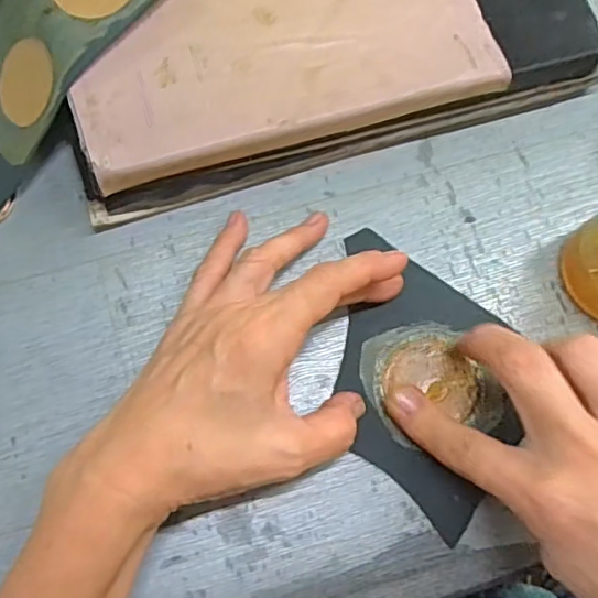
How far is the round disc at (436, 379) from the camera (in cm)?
32.2
